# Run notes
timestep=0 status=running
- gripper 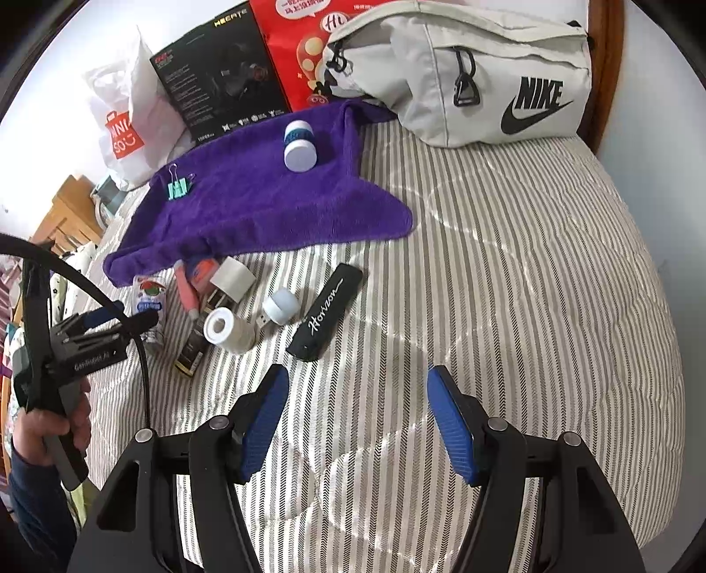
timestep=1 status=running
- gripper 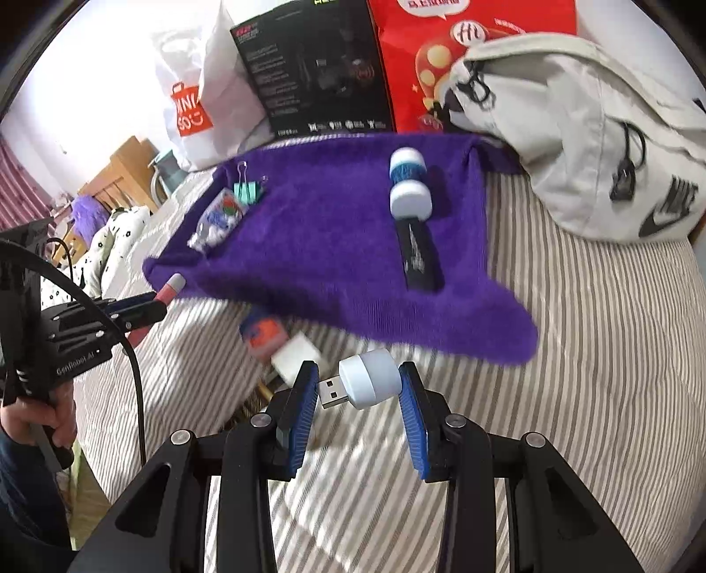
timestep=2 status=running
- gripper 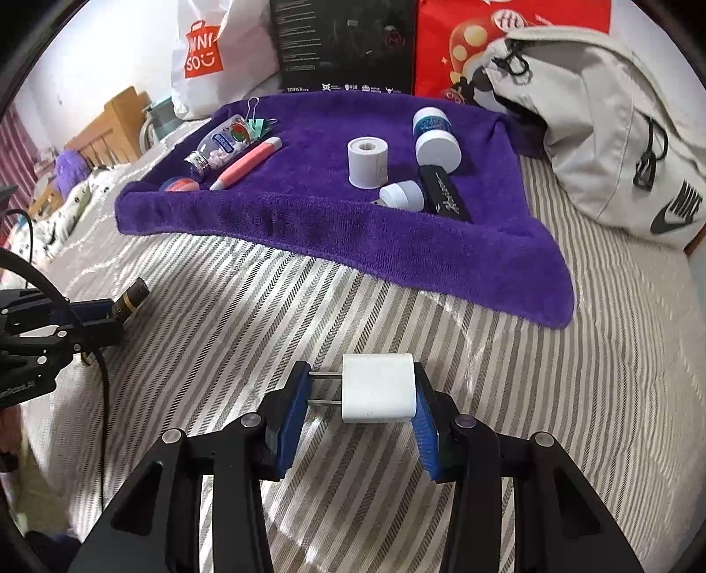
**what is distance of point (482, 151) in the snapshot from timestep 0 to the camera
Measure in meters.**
Maybe 0.26 meters.

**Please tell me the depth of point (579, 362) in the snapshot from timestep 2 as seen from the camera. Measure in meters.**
I'd estimate 0.12 meters.

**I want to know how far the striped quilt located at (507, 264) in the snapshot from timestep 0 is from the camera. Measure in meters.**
About 0.20 meters from the camera.

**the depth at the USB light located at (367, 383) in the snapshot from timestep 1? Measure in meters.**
About 0.10 meters.

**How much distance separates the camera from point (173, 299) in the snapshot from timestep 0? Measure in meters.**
Somewhere near 0.24 meters.

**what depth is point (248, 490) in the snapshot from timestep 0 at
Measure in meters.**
Point (248, 490) in the snapshot from timestep 0 sits about 0.15 meters away.

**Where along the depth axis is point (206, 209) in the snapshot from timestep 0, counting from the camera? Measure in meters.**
It's about 0.29 meters away.

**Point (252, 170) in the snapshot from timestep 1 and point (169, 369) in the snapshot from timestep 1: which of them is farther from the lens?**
Point (252, 170) in the snapshot from timestep 1 sits farther back.

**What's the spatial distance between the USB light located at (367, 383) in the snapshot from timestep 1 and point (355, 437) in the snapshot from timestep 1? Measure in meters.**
~0.08 meters

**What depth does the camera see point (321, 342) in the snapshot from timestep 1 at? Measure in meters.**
Around 0.20 meters.

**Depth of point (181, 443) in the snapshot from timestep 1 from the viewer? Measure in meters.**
Looks like 0.06 meters.

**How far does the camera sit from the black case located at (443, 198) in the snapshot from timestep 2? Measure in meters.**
Around 0.17 meters.

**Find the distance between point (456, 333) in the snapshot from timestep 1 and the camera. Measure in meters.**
0.16 meters, roughly.

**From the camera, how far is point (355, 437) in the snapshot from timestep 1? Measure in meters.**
Its depth is about 0.16 meters.

